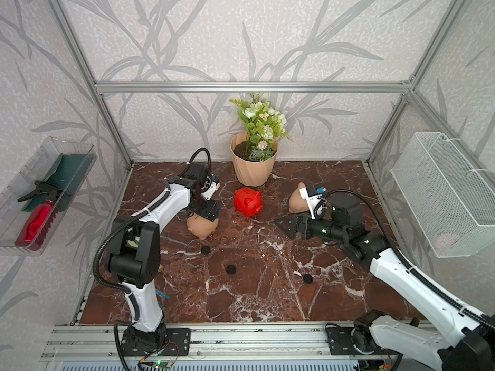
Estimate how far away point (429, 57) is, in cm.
86.2
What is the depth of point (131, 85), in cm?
96.0
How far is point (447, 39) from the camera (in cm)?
81.5
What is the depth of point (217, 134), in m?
1.158
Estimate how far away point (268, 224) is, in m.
1.014
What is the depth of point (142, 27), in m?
0.824
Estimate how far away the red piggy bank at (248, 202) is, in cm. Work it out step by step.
Endpoints: (233, 202), (262, 202)
Real span ≈ 11.1 cm
Apparent span = 262 − 233 = 29 px
Focal length ≈ 250 px
Depth = focal length × real span ÷ apparent span = 250 × 11.1 ÷ 29 = 95.7 cm
